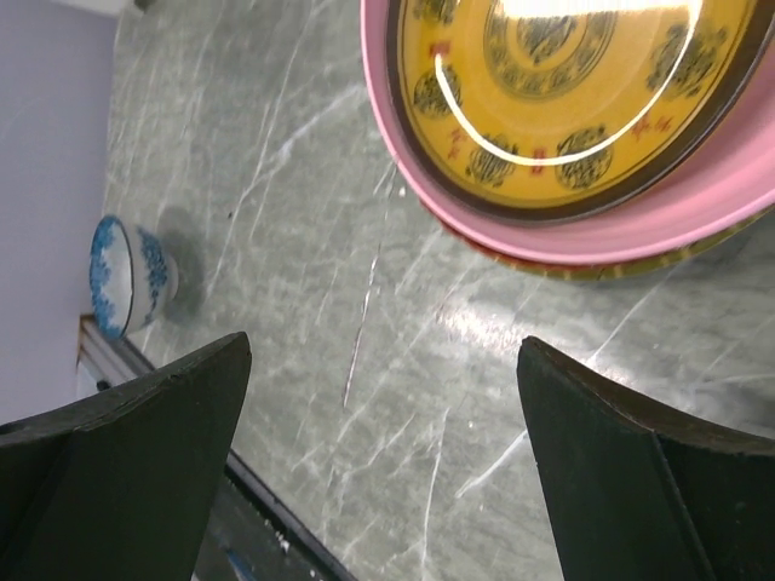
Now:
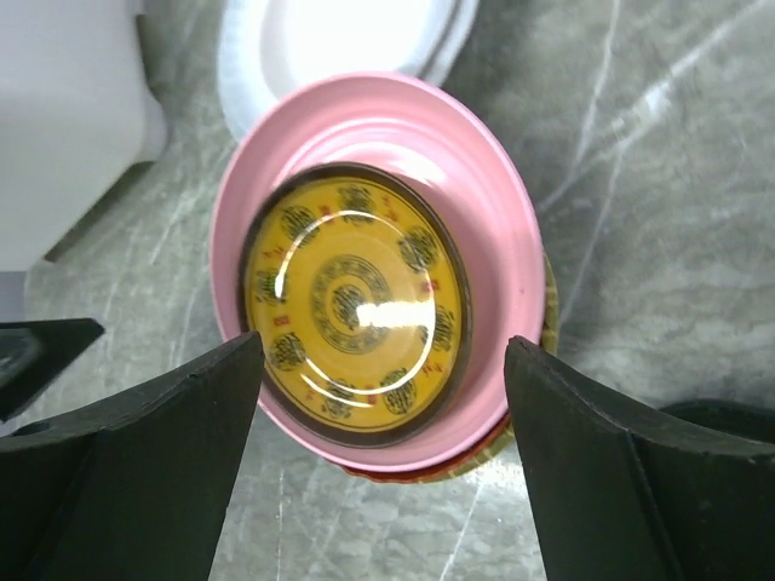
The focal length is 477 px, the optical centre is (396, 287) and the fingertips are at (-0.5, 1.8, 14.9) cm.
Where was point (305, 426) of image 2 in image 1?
[438, 184]
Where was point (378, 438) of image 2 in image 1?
[532, 215]
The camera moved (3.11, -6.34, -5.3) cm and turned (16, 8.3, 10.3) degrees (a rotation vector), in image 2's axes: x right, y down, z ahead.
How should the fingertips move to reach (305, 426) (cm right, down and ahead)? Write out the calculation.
Match in image 1: (438, 184)
Lens distortion: small
Without the rotation = (438, 184) rotated by (-16, -8.3, -10.3) degrees = (362, 319)
Parallax in y = 319 - 426 = -107 px
Pixels from centre = 319 - 287 = 32 px
Depth = (focal length * move down - pixels from centre * move ahead) / parallax = (477 * (-6.34) - 32 * (-5.3)) / (-107) = (-3024.18 - (-169.6)) / (-107) = -2854.58 / (-107) = 26.7 cm
Right of the camera = (x - centre x) * depth / focal length = (305 - 396) * 26.7 / 477 = -5.1 cm
Down from the camera = (y - centre y) * depth / focal length = (426 - 287) * 26.7 / 477 = 7.8 cm
Offset = (right, down, depth) - fingertips = (-5.1, 7.8, 26.7) - (-0.5, 1.8, 14.9) = (-4.6, 6.0, 11.8) cm
Would the fingertips close on that exact spot? no
